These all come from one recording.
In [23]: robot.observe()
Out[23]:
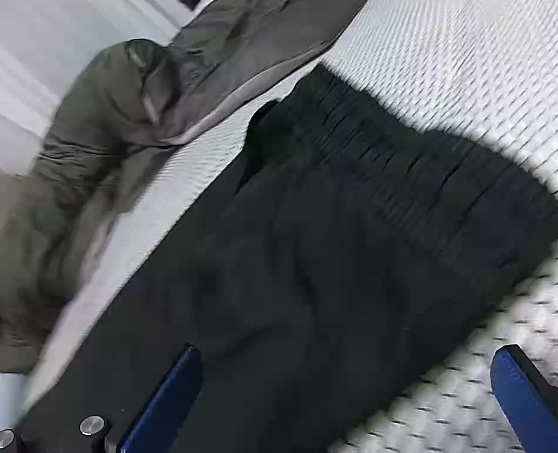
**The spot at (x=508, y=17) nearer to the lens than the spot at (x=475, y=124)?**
nope

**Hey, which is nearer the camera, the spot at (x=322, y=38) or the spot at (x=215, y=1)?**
spot at (x=322, y=38)

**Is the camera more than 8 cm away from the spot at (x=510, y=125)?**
yep

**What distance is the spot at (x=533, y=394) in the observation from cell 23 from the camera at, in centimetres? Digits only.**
6.5

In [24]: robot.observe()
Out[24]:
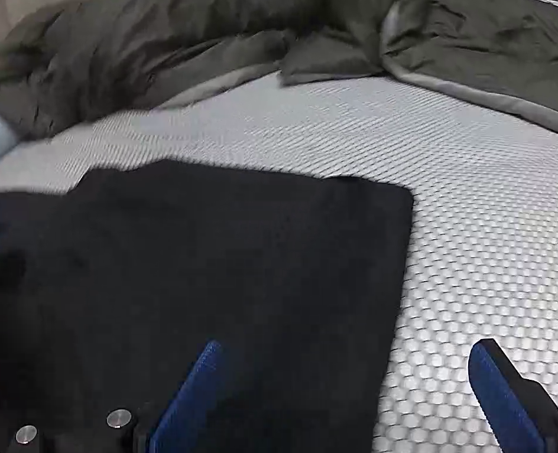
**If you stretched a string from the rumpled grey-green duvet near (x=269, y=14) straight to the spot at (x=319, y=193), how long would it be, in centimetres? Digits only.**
59.6

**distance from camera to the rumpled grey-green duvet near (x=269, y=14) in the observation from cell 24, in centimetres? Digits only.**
65.1

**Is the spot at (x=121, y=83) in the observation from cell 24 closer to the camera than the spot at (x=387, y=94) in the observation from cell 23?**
nope

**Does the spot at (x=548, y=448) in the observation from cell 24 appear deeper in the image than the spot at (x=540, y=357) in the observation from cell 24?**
nope

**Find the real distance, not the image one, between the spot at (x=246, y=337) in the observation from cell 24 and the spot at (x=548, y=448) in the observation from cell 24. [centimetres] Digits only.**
12.5

